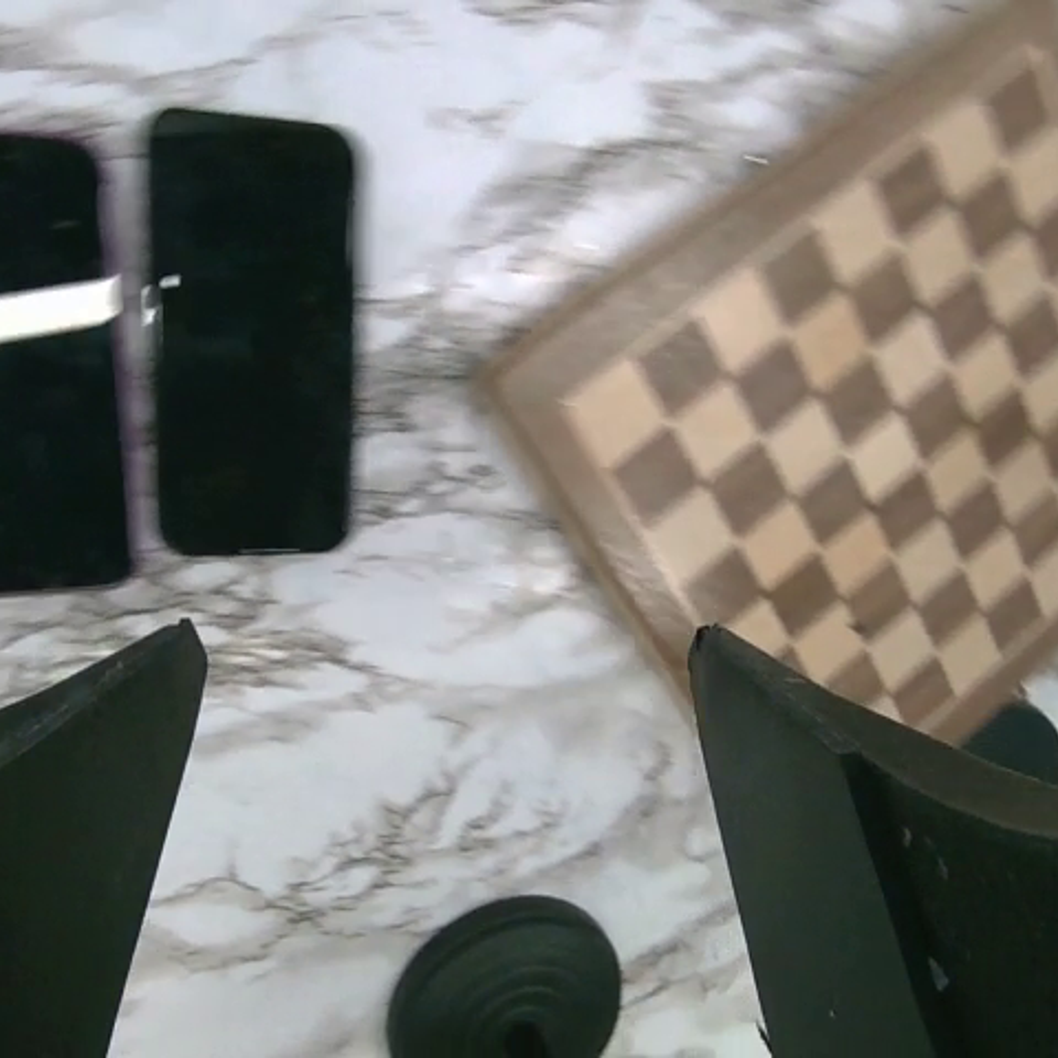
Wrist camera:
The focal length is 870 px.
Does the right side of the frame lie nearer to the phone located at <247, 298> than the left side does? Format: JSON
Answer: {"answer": "no"}
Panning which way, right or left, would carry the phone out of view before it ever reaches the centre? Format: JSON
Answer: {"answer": "right"}
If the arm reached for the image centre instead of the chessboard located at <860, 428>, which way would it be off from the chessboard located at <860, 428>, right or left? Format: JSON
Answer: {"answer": "left"}
